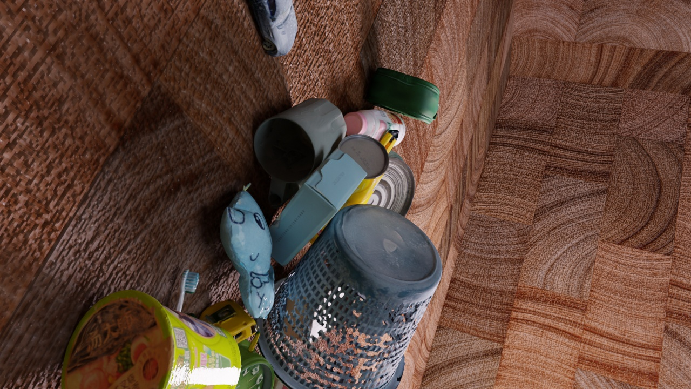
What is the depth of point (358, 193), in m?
0.671
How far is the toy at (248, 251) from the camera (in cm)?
58.5
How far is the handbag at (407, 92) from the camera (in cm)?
92.5
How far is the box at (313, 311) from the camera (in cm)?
83.3
